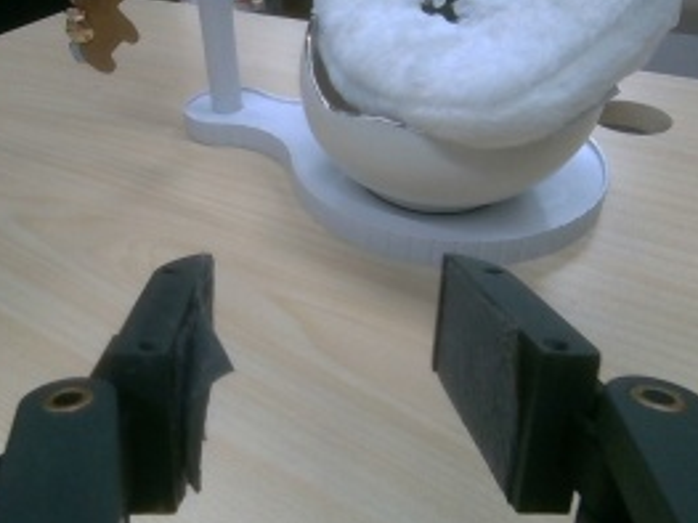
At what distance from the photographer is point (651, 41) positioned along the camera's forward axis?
19.4cm

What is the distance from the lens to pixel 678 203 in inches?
12.61

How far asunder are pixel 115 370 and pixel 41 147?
1.151 ft

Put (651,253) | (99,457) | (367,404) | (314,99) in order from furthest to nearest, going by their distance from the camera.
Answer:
(651,253), (314,99), (367,404), (99,457)

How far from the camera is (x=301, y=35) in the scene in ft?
1.700

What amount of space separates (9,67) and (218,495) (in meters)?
0.449

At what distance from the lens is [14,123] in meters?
0.385

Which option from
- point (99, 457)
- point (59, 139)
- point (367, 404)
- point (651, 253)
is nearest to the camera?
point (99, 457)

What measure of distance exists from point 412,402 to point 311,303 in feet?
0.209

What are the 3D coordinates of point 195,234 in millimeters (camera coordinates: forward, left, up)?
(290, 79, 14)

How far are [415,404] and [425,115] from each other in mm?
105

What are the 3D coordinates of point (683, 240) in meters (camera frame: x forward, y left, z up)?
(0.294, -0.156, 0.010)

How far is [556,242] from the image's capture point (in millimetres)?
281

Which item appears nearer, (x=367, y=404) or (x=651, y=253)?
(x=367, y=404)

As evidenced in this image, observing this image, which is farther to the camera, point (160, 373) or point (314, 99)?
point (314, 99)

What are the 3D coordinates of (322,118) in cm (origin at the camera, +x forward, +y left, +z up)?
(25.5, 1.2, 6.3)

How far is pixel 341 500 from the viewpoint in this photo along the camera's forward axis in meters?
0.185

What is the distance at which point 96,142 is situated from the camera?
1.198ft

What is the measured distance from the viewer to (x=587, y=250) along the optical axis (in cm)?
28.6

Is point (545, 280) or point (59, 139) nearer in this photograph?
point (545, 280)

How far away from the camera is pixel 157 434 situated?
7.0cm

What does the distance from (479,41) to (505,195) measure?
0.230 ft

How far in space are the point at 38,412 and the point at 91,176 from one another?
0.306m
